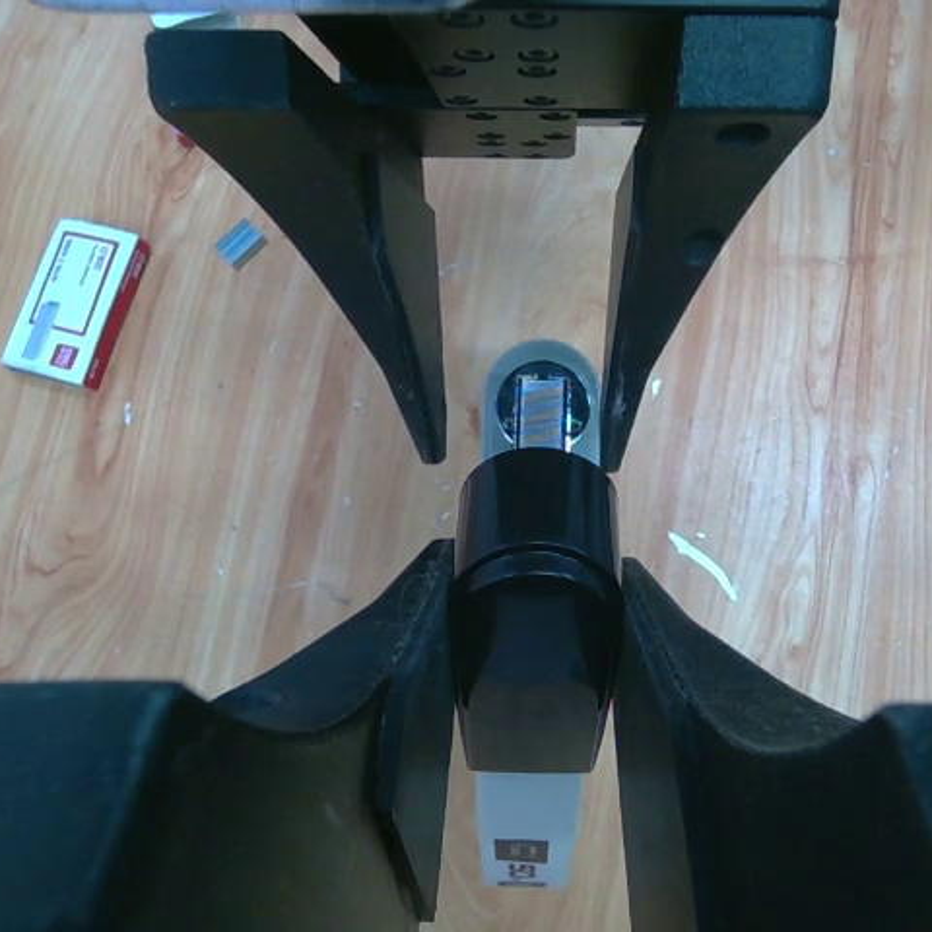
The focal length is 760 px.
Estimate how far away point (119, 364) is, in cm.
32.0
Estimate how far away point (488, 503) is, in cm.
12.0
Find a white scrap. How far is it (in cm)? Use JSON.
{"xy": [703, 562], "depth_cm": 28.4}
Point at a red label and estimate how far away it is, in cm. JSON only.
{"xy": [70, 301], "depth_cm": 31.3}
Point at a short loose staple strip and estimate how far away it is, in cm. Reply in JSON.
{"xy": [241, 239], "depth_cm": 32.6}
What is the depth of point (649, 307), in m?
0.156
